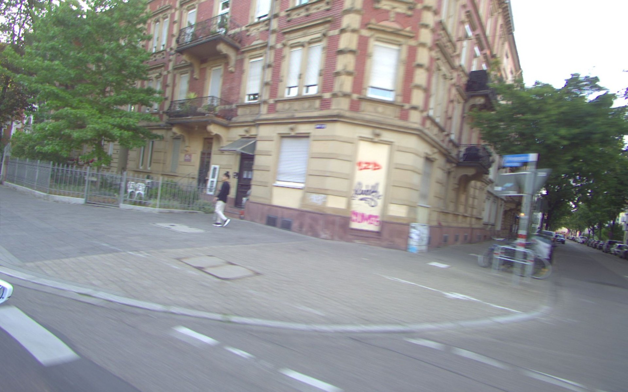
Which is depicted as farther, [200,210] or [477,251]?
[477,251]

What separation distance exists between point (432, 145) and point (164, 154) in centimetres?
1474

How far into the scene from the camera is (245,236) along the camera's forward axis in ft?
34.2

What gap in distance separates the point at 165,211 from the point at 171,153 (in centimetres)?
702

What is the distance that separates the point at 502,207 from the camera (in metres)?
32.8

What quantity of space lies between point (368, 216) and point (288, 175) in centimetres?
357

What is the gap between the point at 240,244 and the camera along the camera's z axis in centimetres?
883

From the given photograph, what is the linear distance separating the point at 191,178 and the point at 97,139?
436cm

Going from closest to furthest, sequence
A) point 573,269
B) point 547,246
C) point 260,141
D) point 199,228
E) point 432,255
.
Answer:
1. point 199,228
2. point 432,255
3. point 260,141
4. point 547,246
5. point 573,269

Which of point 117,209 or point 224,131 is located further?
point 224,131

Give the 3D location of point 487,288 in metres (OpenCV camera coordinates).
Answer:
(4.13, 1.93, 7.73)

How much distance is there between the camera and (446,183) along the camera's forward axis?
56.3 feet

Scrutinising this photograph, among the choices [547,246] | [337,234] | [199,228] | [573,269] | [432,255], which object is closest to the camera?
[199,228]

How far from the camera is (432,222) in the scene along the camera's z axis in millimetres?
14631

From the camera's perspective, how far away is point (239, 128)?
14.9 meters

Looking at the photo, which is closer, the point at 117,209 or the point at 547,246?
the point at 117,209

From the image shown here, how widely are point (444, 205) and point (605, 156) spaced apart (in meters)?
12.5

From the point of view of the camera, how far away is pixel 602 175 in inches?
889

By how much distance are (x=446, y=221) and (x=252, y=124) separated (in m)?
11.1

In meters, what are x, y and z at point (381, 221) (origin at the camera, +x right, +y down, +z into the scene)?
(2.46, 0.59, 11.92)

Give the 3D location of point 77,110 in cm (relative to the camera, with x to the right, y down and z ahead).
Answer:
(-1095, -419, 1485)

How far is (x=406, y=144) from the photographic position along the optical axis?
1199 centimetres

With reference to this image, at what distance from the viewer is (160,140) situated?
60.9ft
